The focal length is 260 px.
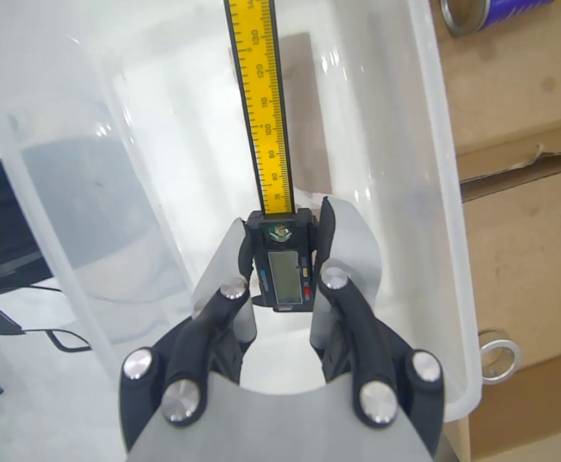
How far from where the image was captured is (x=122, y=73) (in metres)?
0.19

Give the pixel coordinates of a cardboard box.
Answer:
(536, 221)

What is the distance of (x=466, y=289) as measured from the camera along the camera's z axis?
0.406 ft

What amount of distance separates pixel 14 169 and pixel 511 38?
12.45 inches

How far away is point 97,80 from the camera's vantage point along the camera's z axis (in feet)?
0.62

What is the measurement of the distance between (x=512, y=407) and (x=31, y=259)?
95.0 cm

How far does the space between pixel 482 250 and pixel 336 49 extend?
197 mm

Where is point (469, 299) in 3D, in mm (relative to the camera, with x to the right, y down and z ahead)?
(93, 34, 125)

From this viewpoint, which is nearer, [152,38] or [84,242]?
[84,242]

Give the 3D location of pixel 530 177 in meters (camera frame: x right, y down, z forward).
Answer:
(0.137, -0.029, 0.133)

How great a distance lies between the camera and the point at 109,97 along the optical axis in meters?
0.19

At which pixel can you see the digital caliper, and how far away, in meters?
[256,86], 0.091 meters

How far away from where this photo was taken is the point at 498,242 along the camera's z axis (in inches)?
8.21

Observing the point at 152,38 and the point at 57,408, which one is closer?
the point at 152,38

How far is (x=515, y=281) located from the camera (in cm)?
21.7

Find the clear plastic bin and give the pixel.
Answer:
(429, 86)

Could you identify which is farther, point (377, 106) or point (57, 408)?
point (57, 408)

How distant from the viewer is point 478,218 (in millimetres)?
204

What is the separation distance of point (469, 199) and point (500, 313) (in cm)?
15.9

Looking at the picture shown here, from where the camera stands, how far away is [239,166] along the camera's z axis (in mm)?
200
